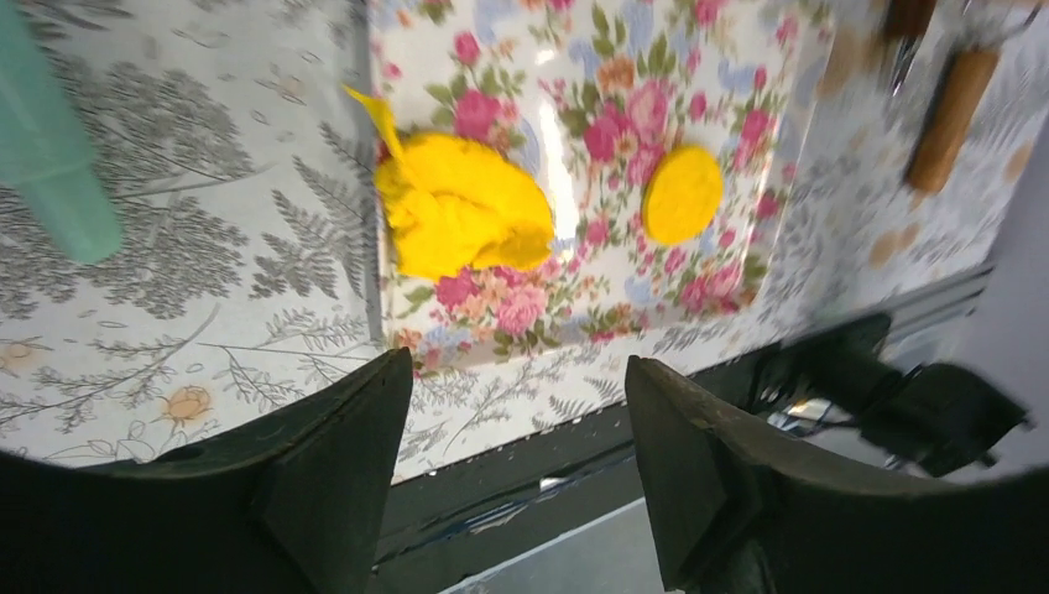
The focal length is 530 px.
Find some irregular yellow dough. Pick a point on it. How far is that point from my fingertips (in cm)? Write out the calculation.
Where the fingertips would meet: at (519, 369), depth ≈ 14.9 cm
Irregular yellow dough: at (687, 186), depth ≈ 33.6 cm
Forward = object depth − fingertip depth = 33.6 − 14.9 = 18.7 cm
Right of the fingertips ≈ 10.3 cm
Down from the fingertips ≈ -9.2 cm
Total distance = √(forward² + right² + down²) = √(18.7² + 10.3² + (-9.2)²) = 23.2 cm
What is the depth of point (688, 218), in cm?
34.9
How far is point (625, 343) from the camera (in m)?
0.39
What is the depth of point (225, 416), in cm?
27.2
